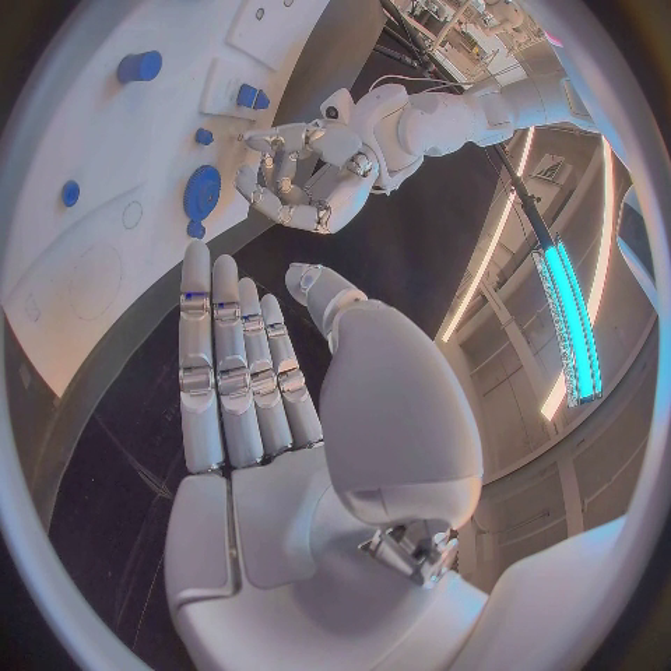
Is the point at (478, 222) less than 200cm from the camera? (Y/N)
Y
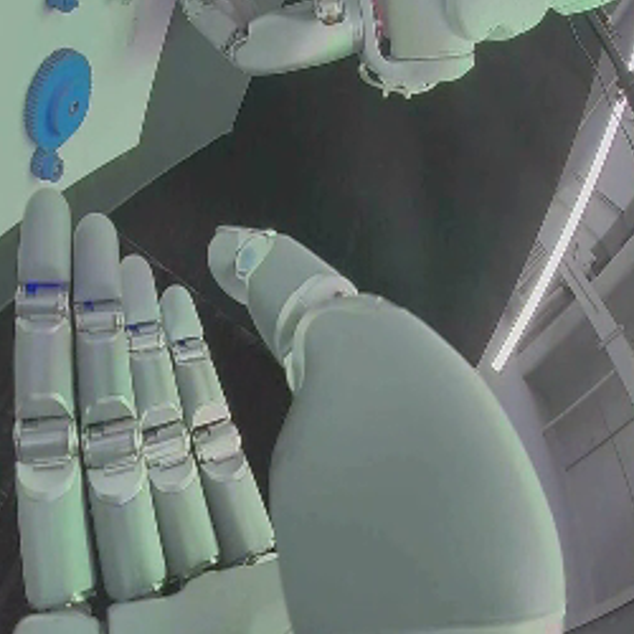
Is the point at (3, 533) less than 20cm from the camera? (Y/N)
N
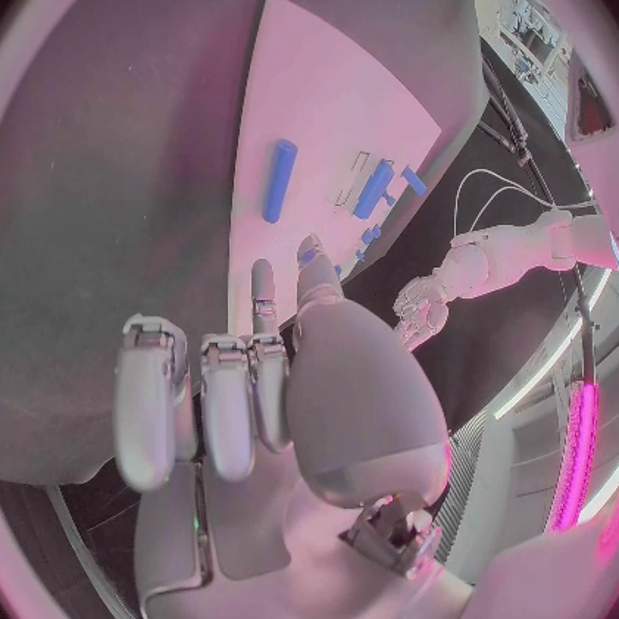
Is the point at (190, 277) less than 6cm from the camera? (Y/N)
N
